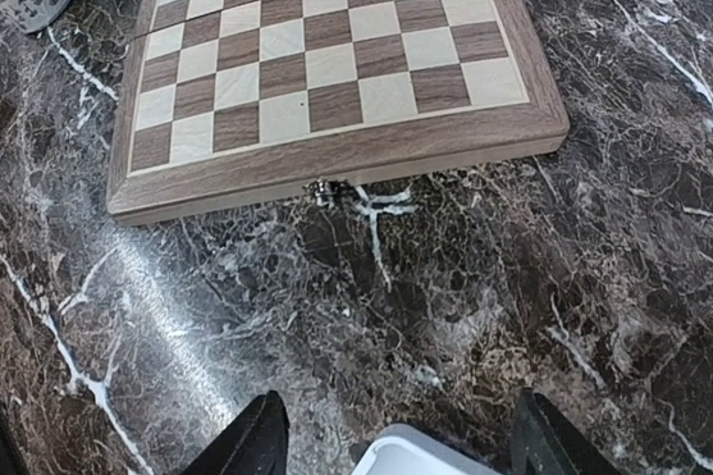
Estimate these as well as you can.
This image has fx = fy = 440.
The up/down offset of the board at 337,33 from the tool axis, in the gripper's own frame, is 0.066 m up.
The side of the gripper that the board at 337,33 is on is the left.
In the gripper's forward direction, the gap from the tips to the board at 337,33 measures 0.221 m.
